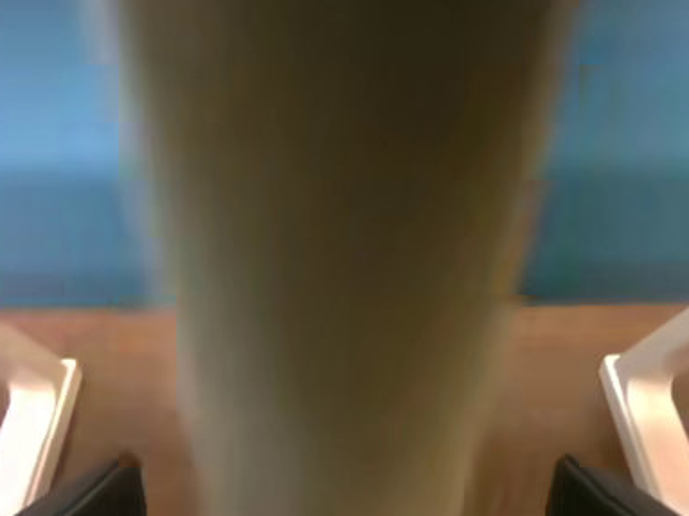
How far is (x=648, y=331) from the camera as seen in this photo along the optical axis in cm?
31.3

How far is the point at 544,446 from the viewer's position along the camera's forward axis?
0.889ft

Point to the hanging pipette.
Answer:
(333, 220)

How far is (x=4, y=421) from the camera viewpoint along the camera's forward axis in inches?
10.53

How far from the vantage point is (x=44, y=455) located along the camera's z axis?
0.864ft

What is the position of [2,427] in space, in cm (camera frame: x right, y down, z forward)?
(-15.6, 7.7, 26.5)

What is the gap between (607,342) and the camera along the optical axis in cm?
30.8

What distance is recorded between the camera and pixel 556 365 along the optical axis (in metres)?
0.299

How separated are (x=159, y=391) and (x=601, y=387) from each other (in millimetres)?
222

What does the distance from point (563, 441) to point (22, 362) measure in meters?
0.248

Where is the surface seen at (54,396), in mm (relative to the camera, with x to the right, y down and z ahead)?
(-139, 67, 280)

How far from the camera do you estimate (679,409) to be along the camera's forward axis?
281 mm

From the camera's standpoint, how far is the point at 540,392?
28.9 cm
